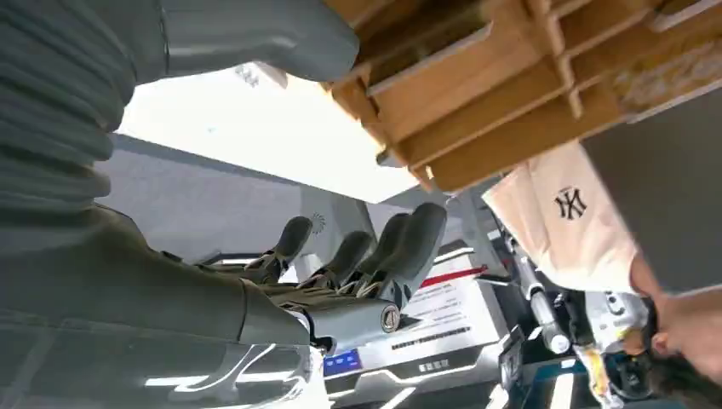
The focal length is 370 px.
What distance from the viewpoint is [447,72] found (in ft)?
0.702

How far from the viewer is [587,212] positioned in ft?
2.592

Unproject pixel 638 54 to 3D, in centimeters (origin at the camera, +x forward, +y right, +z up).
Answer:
(18.4, 14.0, 7.7)

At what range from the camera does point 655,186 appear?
0.870 feet

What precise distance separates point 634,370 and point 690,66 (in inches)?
87.25

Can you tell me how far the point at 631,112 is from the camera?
17.6cm

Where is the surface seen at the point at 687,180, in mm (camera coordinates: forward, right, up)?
(257, 230, 19)

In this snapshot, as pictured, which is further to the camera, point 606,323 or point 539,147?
point 606,323

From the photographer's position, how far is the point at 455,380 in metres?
7.016

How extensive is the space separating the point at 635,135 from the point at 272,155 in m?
0.344

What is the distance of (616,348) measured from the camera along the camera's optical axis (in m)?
1.782

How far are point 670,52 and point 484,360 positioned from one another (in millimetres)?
7743

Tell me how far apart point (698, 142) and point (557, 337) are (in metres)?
1.858

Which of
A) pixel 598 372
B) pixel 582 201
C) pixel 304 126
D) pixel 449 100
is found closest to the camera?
pixel 449 100

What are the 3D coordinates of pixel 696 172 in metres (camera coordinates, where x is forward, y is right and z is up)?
(0.256, 0.235, 0.025)

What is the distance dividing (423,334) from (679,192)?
25.811ft

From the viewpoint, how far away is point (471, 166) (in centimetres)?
24.7

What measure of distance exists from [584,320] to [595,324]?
0.049 metres

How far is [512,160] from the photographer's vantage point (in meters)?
0.234

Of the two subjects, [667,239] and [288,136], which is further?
[288,136]

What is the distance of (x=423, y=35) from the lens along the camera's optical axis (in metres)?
0.160

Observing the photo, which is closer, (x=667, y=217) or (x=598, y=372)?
(x=667, y=217)

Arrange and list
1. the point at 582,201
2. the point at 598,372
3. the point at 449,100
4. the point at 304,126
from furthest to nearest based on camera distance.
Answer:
the point at 598,372, the point at 582,201, the point at 304,126, the point at 449,100
